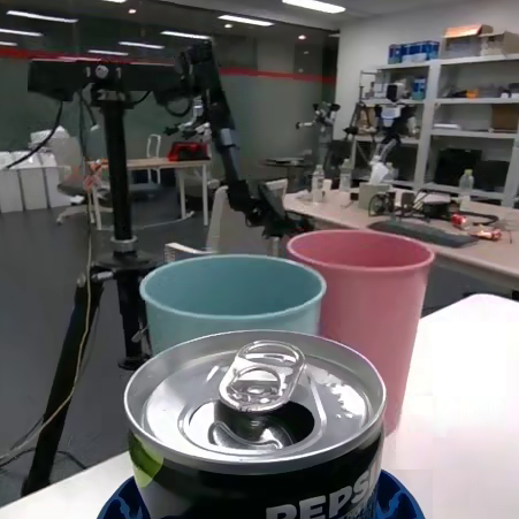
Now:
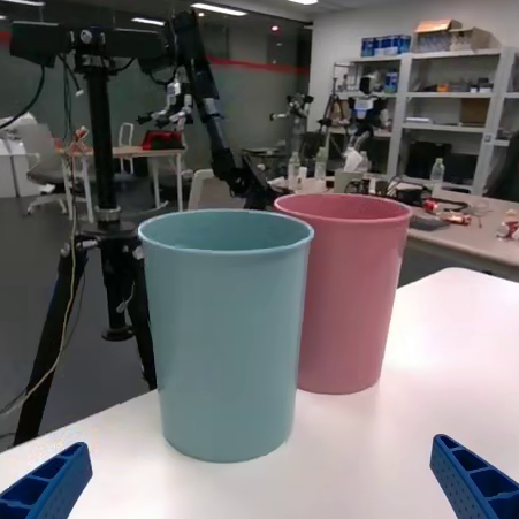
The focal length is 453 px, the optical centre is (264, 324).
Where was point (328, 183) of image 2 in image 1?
[352, 195]
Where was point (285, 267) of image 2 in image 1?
[294, 329]
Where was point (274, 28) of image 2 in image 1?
[301, 37]
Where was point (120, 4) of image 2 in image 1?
[149, 18]
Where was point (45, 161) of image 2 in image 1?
[75, 173]
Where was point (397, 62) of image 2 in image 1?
[425, 69]
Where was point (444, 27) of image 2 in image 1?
[474, 32]
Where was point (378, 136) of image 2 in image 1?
[405, 143]
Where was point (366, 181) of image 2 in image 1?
[392, 194]
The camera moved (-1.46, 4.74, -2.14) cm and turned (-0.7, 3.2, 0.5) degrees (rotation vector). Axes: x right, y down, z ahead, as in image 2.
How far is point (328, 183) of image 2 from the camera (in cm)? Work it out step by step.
In image 1: (352, 195)
Lens distortion: small
With the camera's turn undone = (352, 195) rotated by (0.7, -3.2, -0.5) degrees = (325, 190)
Disparity in y = 190 − 183 = 7 px, too small to triangulate
Depth by eye ≈ 277.3 cm
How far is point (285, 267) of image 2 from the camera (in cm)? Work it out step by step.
In image 1: (294, 329)
Lens distortion: small
With the camera's turn undone = (294, 329) rotated by (0.7, -3.2, -0.5) degrees = (269, 323)
Disparity in y = 323 − 267 = 56 px
Pixels from centre = 323 − 324 = -1 px
Depth = (focal length × move down − pixels from centre × move ahead) ÷ disparity = (453 × 4.74 − (-1) × (-2.14)) ÷ 56 = (2147.22 − 2.14) ÷ 56 = 2145.08 ÷ 56 = 38.3 cm
